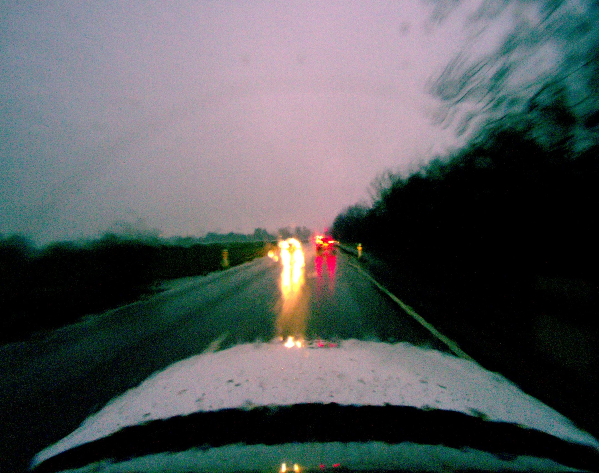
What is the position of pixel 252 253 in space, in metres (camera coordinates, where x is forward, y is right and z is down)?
(28.19, -4.60, 1.67)

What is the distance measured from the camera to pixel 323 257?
970 inches

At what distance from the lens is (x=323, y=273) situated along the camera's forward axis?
2437 centimetres

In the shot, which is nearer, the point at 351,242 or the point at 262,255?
the point at 351,242

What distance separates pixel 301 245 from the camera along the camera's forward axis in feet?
123

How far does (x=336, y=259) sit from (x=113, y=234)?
1619 cm

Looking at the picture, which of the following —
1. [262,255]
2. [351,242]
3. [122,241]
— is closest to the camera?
[122,241]

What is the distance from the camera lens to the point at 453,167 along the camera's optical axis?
1301 cm

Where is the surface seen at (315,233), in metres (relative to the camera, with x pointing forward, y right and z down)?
(24.72, 1.51, -0.25)

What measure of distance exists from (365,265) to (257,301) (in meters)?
14.5

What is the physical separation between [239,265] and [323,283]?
31.5 feet

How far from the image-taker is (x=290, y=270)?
1345 cm

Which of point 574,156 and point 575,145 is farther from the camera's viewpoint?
point 575,145

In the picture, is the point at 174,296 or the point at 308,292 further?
the point at 174,296

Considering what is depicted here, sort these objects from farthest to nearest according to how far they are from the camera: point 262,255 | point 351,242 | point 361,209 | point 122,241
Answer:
point 361,209
point 262,255
point 351,242
point 122,241

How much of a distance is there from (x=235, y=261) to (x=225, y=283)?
3.55 meters

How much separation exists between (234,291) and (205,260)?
29013 mm

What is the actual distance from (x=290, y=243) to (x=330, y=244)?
43.6 feet

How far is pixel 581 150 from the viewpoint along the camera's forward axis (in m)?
7.35

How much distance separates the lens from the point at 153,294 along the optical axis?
9353 millimetres

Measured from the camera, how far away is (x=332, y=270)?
952 inches

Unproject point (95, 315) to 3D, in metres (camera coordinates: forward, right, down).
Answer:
(6.77, -4.71, 1.82)

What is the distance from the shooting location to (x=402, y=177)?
62.5 ft
